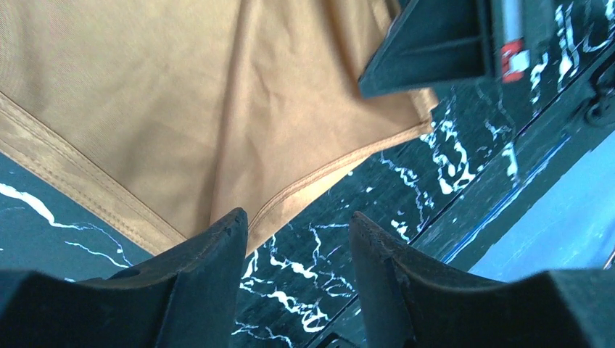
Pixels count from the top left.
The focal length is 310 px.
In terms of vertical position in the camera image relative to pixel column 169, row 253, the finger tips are further up.
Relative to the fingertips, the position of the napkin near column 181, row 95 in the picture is higher.
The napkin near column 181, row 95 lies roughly 10.9 cm from the fingertips.
